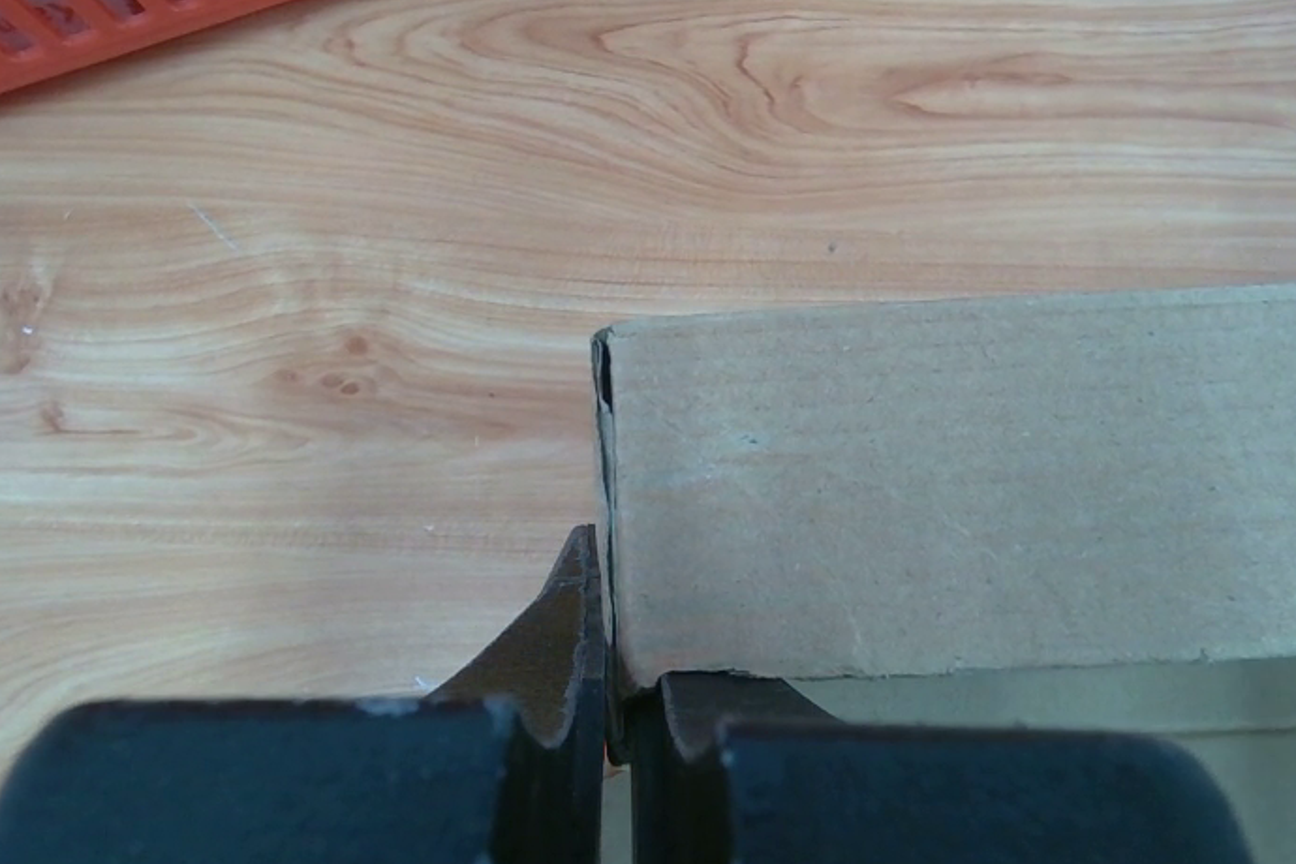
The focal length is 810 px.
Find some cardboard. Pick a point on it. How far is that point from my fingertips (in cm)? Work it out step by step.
Where the fingertips would meet: pixel (620, 548), depth ≈ 14.9 cm
Cardboard: pixel (938, 487), depth ≈ 9.5 cm
Ahead = object depth - fingertip depth = 9.5 - 14.9 = -5.4 cm
Right of the fingertips ≈ 3.8 cm
Down from the fingertips ≈ -1.3 cm
Distance = sqrt(ahead^2 + right^2 + down^2) = sqrt((-5.4)^2 + 3.8^2 + (-1.3)^2) = 6.7 cm
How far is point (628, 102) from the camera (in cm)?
22.0
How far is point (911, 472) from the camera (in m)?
0.096
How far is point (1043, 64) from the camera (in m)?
0.219
